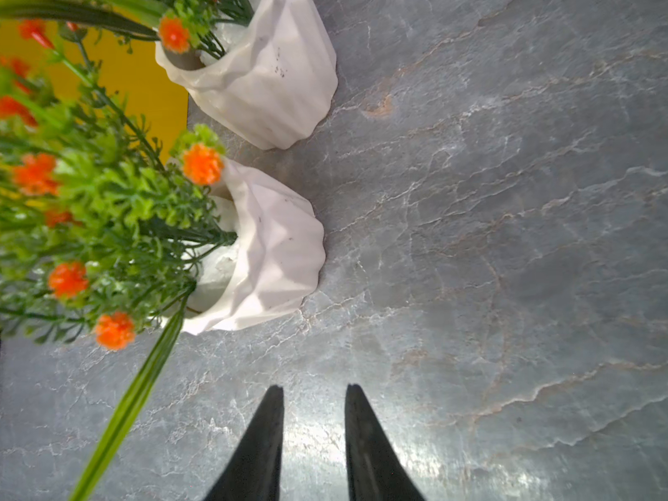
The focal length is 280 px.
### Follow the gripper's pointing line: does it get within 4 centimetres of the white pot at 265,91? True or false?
False

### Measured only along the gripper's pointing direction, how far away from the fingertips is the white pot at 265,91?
Roughly 10.9 centimetres

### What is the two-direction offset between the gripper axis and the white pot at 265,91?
Left: 2.6 centimetres / up: 8.9 centimetres

